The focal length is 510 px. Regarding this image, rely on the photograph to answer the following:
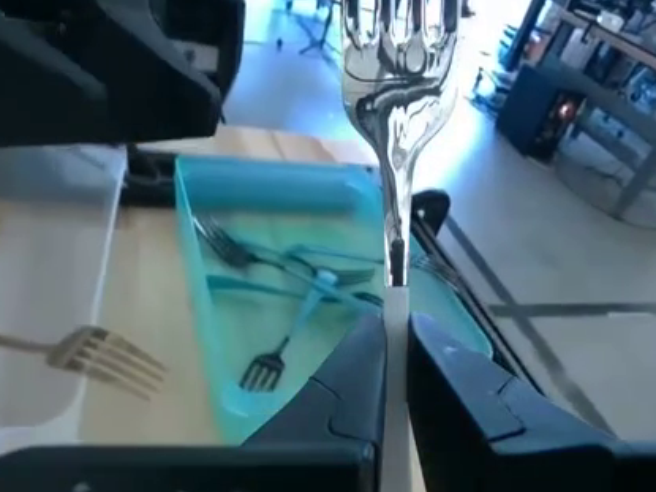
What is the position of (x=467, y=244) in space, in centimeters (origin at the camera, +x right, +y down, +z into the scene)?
(63.5, -0.7, 232.3)

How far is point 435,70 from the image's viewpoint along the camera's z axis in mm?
108

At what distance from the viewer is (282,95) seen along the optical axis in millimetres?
3085

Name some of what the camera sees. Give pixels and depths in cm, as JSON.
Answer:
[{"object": "fork", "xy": [397, 67], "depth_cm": 10.8}]

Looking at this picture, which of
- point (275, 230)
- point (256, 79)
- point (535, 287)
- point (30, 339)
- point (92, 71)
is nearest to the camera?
point (92, 71)

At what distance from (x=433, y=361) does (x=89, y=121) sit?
78 millimetres

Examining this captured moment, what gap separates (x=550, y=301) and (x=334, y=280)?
191.5cm

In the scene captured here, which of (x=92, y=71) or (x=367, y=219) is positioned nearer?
(x=92, y=71)

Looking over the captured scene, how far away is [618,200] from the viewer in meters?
3.008

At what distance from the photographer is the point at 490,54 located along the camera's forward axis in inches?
171.87

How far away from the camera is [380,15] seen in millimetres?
108

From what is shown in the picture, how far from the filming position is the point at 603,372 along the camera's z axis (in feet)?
5.992

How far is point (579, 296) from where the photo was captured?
2207 millimetres

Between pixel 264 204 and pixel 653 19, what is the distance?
149.70 inches

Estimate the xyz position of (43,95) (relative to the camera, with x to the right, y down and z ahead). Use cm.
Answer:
(-5.4, -2.9, 10.2)

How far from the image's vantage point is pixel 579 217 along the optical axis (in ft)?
9.459

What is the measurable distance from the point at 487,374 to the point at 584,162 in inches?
150.16

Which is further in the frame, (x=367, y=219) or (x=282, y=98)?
(x=282, y=98)
